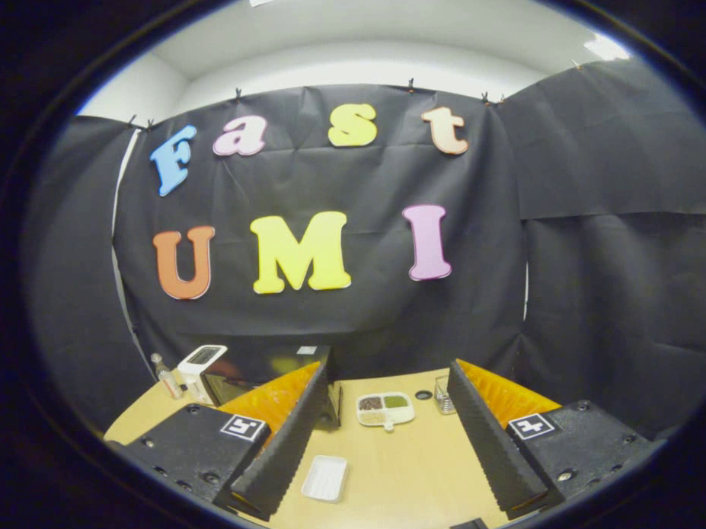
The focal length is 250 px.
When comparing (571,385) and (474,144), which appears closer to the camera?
(571,385)

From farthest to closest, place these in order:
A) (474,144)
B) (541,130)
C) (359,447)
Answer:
1. (474,144)
2. (541,130)
3. (359,447)

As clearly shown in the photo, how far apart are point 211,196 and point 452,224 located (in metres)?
0.95

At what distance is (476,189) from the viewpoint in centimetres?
84.6

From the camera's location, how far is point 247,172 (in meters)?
0.85

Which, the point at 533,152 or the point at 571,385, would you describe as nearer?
the point at 571,385

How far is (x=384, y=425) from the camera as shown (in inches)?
19.38

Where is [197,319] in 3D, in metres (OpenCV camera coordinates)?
(-0.635, 0.240, 0.813)

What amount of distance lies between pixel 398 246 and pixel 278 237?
1.427 ft

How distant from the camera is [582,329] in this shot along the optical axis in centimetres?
52.1

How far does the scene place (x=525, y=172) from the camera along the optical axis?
765mm

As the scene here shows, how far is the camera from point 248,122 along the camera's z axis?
828mm

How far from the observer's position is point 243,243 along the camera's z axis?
33.54 inches

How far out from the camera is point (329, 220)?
0.87 meters

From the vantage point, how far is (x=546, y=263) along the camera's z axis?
71.4 cm

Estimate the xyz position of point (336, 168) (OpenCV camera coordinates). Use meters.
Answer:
(-0.074, -0.415, 0.865)

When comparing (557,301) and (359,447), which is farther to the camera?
(557,301)

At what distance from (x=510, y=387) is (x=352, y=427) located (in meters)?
0.61

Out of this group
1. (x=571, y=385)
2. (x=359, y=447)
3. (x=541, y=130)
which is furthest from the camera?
(x=541, y=130)

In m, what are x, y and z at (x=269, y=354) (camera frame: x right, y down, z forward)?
(-0.252, 0.295, 0.644)

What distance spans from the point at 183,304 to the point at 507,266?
52.01 inches

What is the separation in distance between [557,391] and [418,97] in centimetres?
159.7

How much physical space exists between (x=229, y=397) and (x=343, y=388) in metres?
0.40
